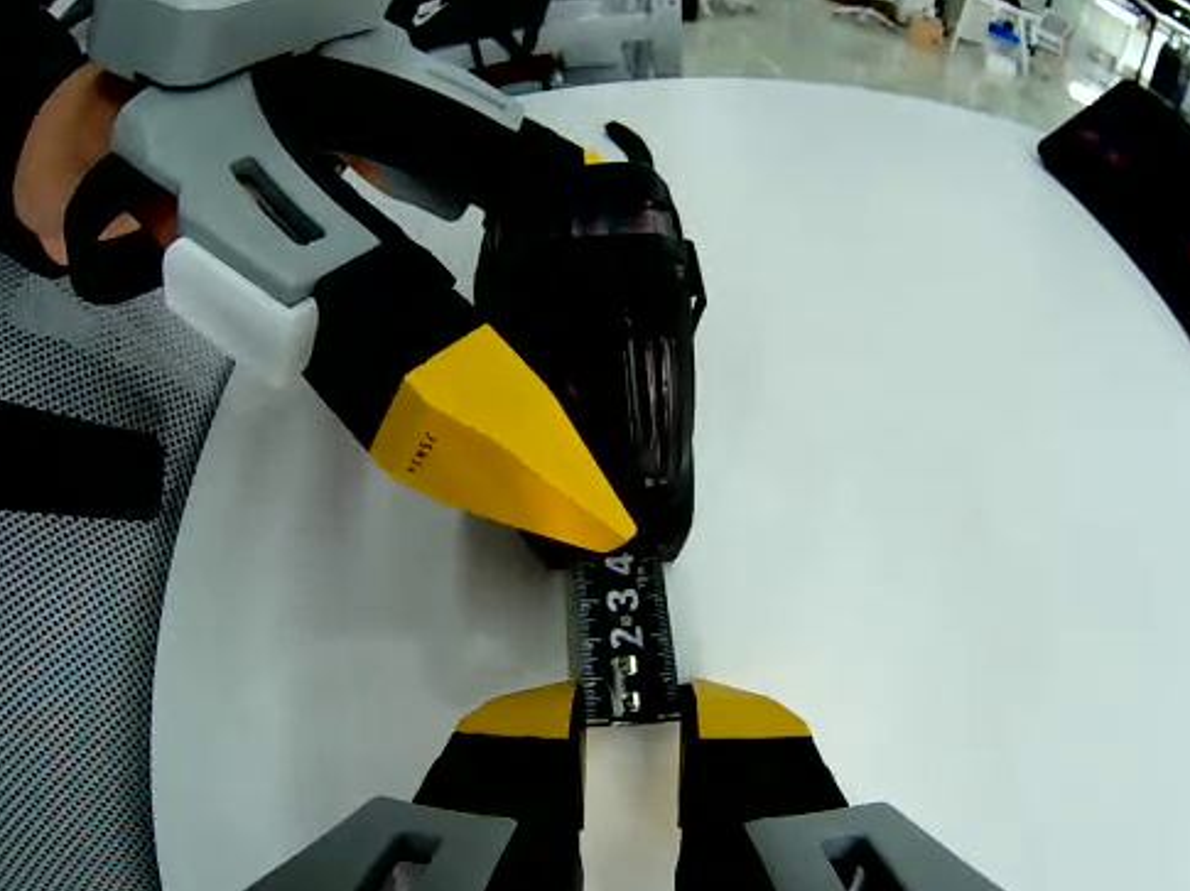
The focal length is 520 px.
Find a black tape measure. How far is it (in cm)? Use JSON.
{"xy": [624, 659], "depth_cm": 11.0}
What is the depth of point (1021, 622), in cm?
12.8
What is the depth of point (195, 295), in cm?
6.6
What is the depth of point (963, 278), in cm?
21.2
